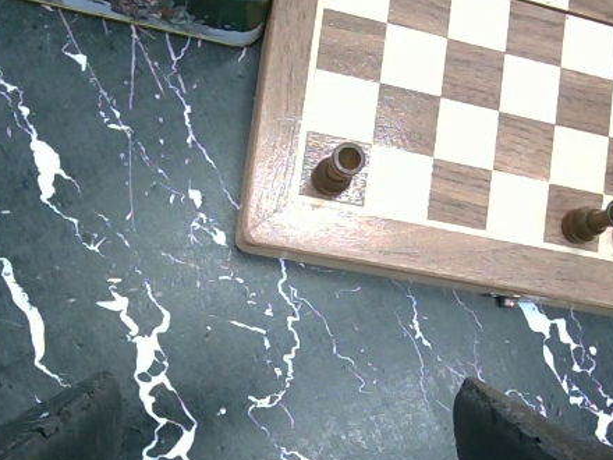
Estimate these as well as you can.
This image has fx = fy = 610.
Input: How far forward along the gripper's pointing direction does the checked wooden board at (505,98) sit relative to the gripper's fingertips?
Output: 18.6 cm from the fingertips.
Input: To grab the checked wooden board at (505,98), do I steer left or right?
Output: Easy: right.
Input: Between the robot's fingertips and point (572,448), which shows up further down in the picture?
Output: Point (572,448) is further down in the picture.
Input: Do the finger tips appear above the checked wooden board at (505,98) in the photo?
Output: No.
